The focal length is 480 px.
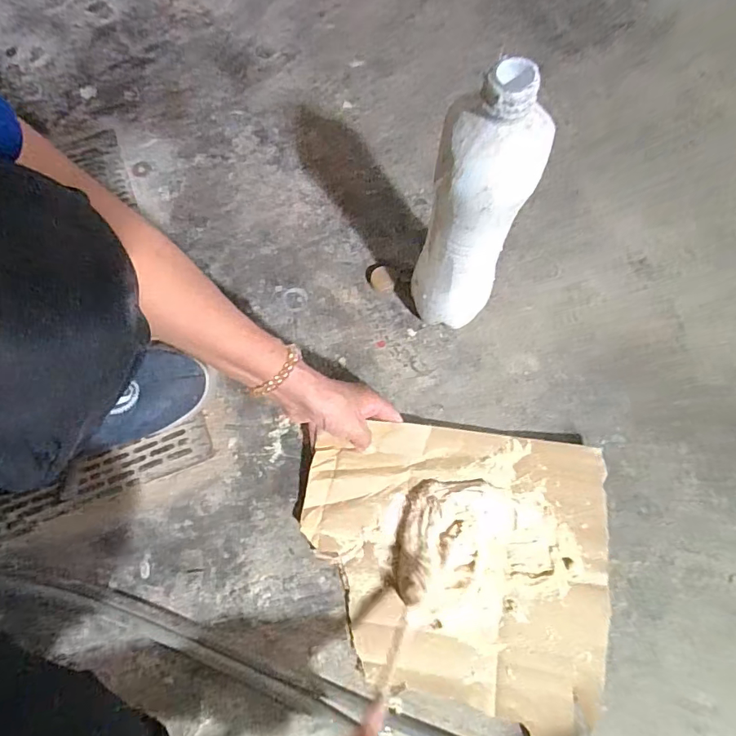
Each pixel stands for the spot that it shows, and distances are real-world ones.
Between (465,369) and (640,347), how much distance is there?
198 mm

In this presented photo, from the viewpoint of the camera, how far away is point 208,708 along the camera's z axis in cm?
42.2

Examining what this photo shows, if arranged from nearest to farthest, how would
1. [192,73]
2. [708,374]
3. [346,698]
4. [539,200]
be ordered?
[346,698], [708,374], [539,200], [192,73]

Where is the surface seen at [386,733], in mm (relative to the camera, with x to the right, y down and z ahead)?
(16, 321, 417)

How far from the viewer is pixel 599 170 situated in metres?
0.615

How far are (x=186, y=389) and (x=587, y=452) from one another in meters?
0.405

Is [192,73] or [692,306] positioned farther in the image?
[192,73]

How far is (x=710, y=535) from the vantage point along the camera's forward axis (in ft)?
1.527

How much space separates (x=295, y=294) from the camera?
54.9 cm

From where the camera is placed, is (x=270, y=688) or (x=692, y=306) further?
(x=692, y=306)

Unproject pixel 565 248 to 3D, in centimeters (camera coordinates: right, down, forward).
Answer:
(23.7, -14.3, 57.0)

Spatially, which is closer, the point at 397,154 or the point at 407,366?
the point at 407,366

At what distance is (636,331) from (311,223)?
398 millimetres

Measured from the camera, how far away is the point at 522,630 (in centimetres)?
43.4

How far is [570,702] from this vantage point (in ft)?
1.348

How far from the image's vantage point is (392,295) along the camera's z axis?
543 millimetres

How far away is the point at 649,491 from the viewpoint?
481 millimetres

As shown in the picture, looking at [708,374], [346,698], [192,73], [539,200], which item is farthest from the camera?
[192,73]

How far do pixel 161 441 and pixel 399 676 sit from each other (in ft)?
1.037

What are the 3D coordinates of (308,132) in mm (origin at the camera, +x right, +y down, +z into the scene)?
(-77, -308, 621)

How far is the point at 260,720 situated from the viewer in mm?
420

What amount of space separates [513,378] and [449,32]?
0.518 meters

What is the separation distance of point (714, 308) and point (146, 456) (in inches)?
25.37
